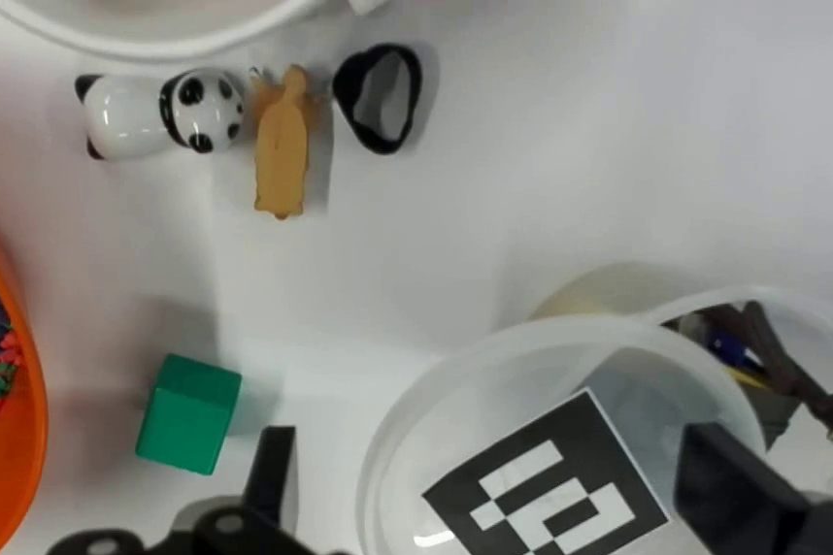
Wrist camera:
**What's the range from the camera to the green block? Use inches. Roughly is fine. Reply in plain English.**
Estimated at 10 inches.

**What's the range from the camera to the black-and-white square marker? Use inches. Roughly is fine. Reply in plain English.**
Estimated at 9 inches.

**What's the range from the camera to the round translucent lid? Use inches. Roughly is fine. Reply in plain English.**
Estimated at 9 inches.

**Would the green block go between two walls 1.8 inches apart?**
Yep.

